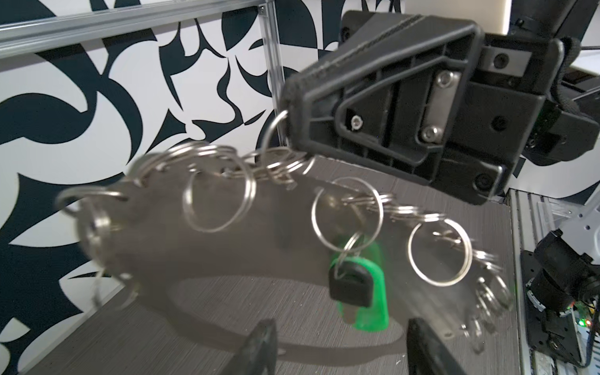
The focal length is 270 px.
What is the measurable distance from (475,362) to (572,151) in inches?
14.26

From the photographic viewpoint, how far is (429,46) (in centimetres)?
8.6

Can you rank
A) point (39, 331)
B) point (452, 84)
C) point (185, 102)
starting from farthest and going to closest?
point (185, 102) → point (39, 331) → point (452, 84)

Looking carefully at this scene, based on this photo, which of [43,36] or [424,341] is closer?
[424,341]

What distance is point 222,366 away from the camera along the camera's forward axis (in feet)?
1.465

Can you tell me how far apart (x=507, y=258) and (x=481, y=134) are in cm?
56.0

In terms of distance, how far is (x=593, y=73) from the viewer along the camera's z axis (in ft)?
0.547

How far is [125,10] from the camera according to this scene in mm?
489

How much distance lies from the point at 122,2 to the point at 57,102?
19.0 cm

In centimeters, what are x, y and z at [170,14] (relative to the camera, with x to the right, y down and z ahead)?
(-24.2, -31.2, 54.9)

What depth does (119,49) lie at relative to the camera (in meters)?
0.521

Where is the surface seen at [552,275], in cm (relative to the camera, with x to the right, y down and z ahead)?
(40.5, 13.2, 36.9)

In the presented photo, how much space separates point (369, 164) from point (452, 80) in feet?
0.151

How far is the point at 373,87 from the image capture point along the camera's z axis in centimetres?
8.5

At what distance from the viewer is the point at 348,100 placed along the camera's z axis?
0.080 metres

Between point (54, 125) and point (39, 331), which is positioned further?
point (39, 331)

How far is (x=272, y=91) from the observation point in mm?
885
